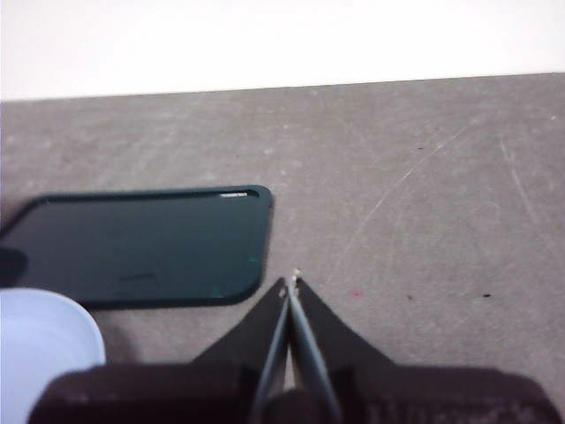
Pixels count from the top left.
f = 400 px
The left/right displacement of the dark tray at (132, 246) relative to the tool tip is 5.3 in left.
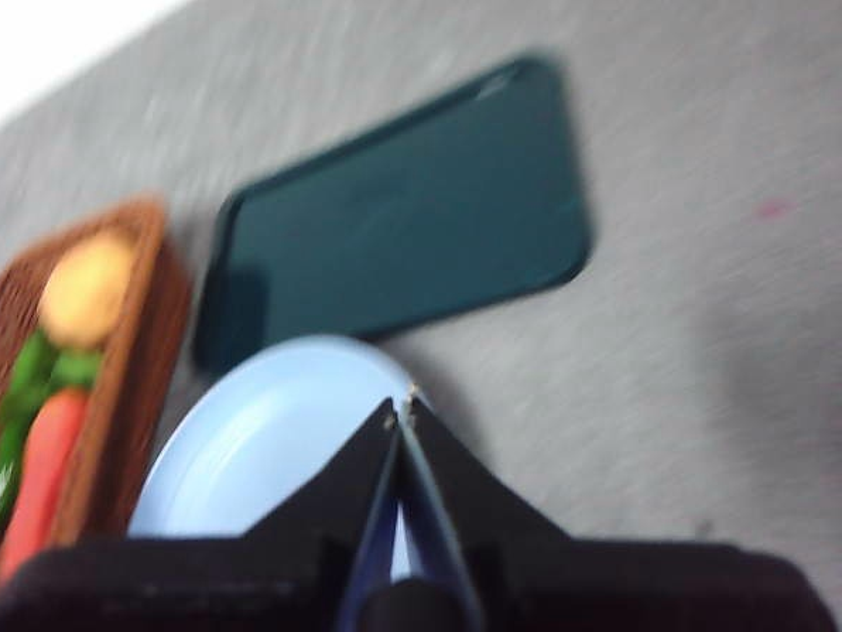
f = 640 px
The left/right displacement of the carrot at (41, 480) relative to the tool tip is 8.4 in left.
